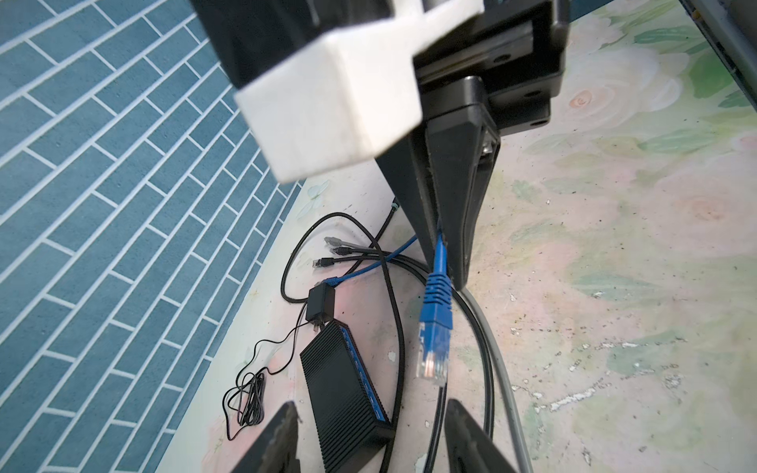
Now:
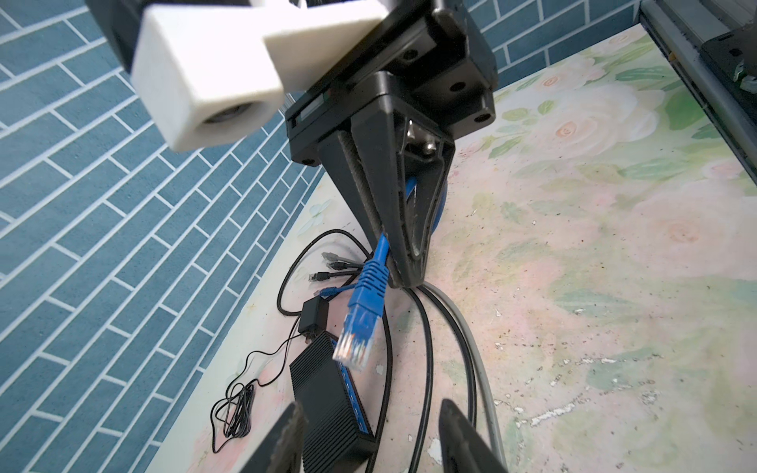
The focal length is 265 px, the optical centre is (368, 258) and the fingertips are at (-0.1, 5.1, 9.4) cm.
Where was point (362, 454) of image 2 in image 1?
[380, 441]
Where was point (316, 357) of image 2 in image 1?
[327, 346]
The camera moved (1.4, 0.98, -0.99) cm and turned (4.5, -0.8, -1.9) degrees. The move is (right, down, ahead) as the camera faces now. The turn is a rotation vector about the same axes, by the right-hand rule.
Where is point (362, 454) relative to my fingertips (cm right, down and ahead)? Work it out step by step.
Same point in image 1: (380, 441)
Lens distortion: small
With the camera's turn undone = (380, 441) rotated by (-4.5, 0.8, 1.9) degrees = (378, 474)
Disparity in y = 474 − 454 = 20 px
Pixels from centre = 474 − 258 = 216 px
Depth = (focal length × move down − pixels from centre × move ahead) / disparity = (265 × 0.98 − 216 × (-0.99)) / 20 = (259.7 − (-213.84)) / 20 = 473.54 / 20 = 23.7 cm
Right of the camera ≈ -0.4 cm
Down from the camera ≈ 16.3 cm
From the fingertips = (right, down, depth) − fingertips = (-0.4, 16.3, 23.7) − (-0.1, 5.1, 9.4) = (-0.3, 11.2, 14.3) cm
Between the fingers? no
